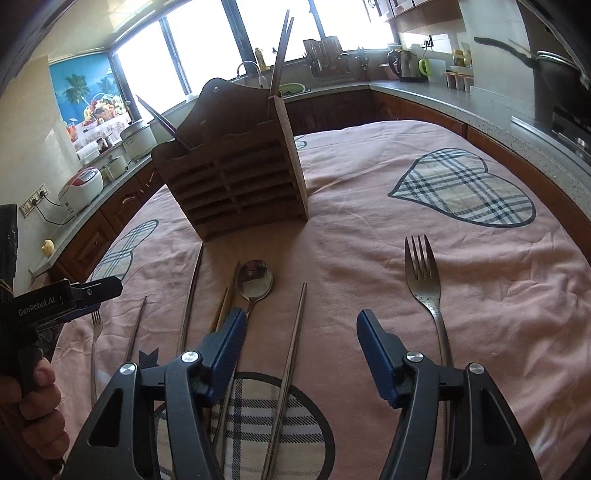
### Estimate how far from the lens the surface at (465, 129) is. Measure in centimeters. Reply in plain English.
Measured from the camera, the surface at (465, 129) is 34.2 cm away.

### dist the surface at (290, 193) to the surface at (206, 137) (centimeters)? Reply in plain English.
The surface at (290, 193) and the surface at (206, 137) are 9.7 cm apart.

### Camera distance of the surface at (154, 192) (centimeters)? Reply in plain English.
Relative to the camera, the surface at (154, 192) sits at a depth of 113.1 cm.

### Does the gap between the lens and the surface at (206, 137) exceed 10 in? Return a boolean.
False

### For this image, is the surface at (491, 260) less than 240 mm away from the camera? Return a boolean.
True

